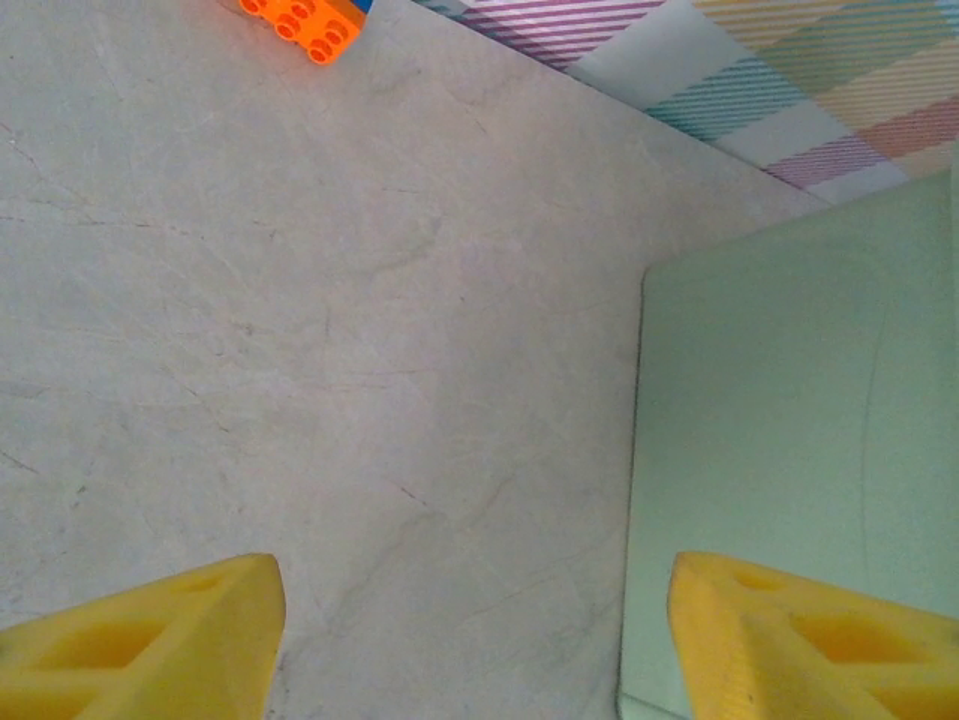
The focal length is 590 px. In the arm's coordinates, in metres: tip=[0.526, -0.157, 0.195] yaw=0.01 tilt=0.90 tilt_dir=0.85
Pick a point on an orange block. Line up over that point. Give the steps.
Orange block: pixel (321, 26)
Going straight down, the gripper lands at: (185, 516)
Offset right in the image ≈ 0.033 m
Offset up in the image ≈ 0.204 m
Image right, in the arm's axes = (cos(yaw), sin(yaw)) = (cos(0.01), sin(0.01)) = (1.000, 0.010)
Image up, in the arm's axes = (-sin(yaw), cos(yaw)) = (-0.010, 1.000)
Move = offset right · image right + offset up · image up = 0.033 · (1.000, 0.010) + 0.204 · (-0.010, 1.000) = (0.031, 0.204) m
New position = tip + move = (0.526, -0.157) + (0.031, 0.204) = (0.557, 0.047) m
Distance to move = √(0.031² + 0.204²) = 0.206 m
Lined up before the move (within 0.02 m)? 0.206 ≥ 0.02, so no
